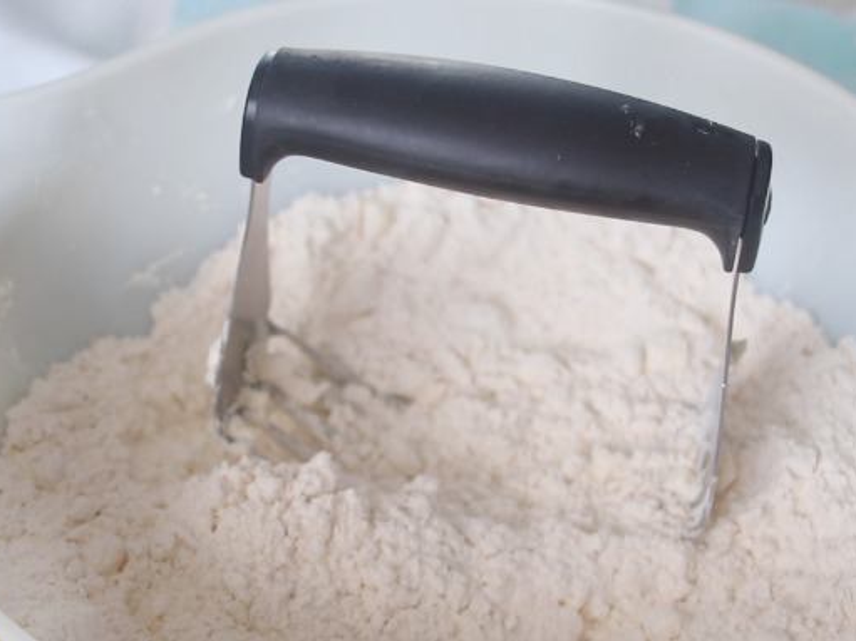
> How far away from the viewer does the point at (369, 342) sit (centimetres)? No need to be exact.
50cm.
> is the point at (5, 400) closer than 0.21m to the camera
No.
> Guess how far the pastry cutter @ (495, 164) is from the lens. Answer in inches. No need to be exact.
16in.
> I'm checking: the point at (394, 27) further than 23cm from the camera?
Yes.
